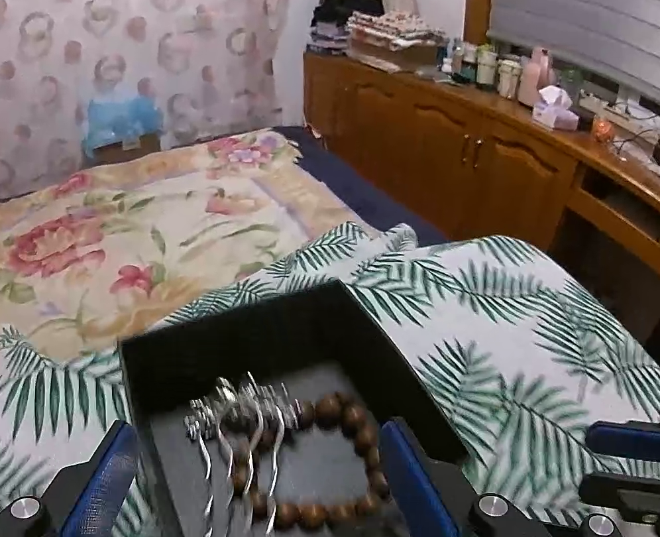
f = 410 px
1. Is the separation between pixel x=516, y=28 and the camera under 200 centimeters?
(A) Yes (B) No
(A)
